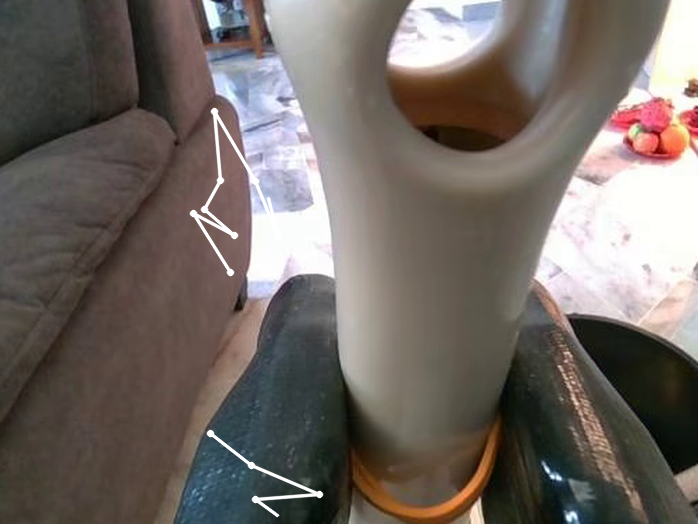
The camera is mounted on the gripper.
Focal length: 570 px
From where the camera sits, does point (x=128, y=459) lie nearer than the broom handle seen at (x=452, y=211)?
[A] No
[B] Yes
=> A
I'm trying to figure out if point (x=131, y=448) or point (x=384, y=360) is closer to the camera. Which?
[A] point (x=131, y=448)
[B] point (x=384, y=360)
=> B
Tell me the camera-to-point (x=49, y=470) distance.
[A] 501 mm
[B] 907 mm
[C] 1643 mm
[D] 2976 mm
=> A
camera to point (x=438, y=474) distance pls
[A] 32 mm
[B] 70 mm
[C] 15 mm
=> B
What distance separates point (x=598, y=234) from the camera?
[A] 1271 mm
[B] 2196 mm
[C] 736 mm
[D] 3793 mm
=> A
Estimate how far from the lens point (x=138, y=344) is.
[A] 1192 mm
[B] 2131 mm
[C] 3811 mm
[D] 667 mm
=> D
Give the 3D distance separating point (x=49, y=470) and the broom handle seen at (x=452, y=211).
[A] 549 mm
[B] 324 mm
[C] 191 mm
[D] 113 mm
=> A
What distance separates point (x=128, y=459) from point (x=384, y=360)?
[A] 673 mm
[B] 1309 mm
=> A
